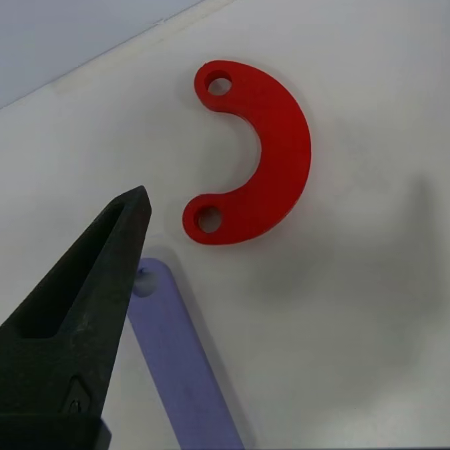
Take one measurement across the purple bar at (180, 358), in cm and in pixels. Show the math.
Physical size ≈ 1.9 cm
Edge pixels: (150, 371), (203, 350)
Size in pixels = √((203 - 150)² + (371 - 350)²) = 57 px
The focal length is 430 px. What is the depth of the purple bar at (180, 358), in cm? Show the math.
Depth = focal length × physical size / size in pixels = 430 × 1.9 / 57 = 14.3 cm
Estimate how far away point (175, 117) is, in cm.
16.4
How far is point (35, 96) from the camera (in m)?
0.164
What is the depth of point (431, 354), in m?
0.154
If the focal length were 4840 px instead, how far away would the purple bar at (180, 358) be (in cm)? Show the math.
Depth = focal length × physical size / size in pixels = 4840 × 1.9 / 57 = 161.3 cm
